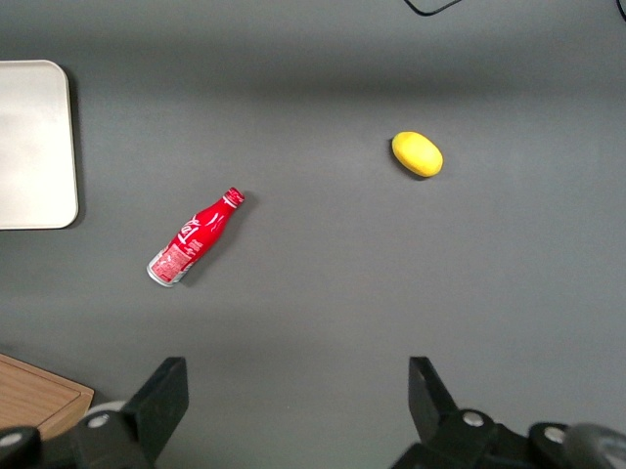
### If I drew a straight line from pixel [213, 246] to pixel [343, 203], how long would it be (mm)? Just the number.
209

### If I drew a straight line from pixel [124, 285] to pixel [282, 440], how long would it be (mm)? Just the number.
353

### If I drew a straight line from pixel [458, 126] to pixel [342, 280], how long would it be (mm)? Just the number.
289

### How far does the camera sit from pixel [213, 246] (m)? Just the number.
0.593

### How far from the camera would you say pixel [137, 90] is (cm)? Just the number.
56.9

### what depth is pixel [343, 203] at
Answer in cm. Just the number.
58.8

